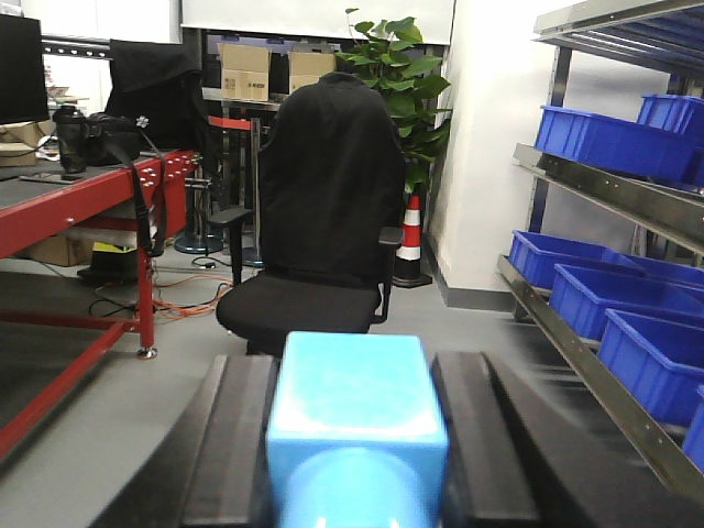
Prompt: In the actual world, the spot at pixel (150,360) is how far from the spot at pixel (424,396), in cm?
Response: 224.4 cm

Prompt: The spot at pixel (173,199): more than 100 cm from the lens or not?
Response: yes

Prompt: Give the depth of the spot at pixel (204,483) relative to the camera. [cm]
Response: 7.5 cm

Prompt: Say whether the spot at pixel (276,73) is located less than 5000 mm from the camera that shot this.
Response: yes

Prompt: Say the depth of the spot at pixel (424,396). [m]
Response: 0.093 m

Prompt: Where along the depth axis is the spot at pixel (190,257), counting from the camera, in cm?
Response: 319.2 cm

